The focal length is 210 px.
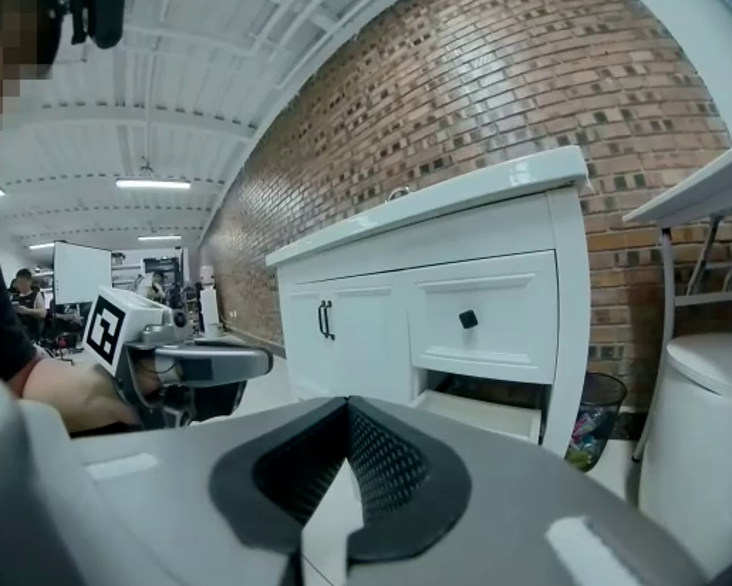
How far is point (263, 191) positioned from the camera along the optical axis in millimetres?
2013

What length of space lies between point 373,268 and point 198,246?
535.9 cm

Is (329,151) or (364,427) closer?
(364,427)

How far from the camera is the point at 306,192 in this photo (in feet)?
4.831

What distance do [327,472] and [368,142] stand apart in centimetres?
131.7

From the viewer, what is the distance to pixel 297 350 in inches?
33.41

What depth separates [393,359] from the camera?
517mm

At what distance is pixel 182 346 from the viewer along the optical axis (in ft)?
0.525

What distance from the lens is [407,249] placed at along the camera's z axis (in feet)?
1.509

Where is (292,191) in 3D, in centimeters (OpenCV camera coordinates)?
(-60.1, -84.6, 160.6)

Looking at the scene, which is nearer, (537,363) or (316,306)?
(537,363)

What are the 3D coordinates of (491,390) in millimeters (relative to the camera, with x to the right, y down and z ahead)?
(494, 377, 743)

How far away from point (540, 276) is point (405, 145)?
2.979 feet

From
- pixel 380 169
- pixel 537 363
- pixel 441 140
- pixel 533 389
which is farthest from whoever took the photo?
pixel 380 169

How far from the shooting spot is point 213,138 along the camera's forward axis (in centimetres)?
218.3

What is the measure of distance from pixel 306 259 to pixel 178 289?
4271 millimetres

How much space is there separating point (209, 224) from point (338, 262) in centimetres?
487.4

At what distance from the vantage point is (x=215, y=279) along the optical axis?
12.984 feet

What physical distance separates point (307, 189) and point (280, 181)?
0.513 metres

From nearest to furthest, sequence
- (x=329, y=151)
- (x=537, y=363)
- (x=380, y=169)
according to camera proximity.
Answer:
1. (x=537, y=363)
2. (x=380, y=169)
3. (x=329, y=151)

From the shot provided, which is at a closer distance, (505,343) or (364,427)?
(364,427)

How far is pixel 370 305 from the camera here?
55.1 cm

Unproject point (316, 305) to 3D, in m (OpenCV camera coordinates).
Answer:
(-0.169, 0.041, 0.714)
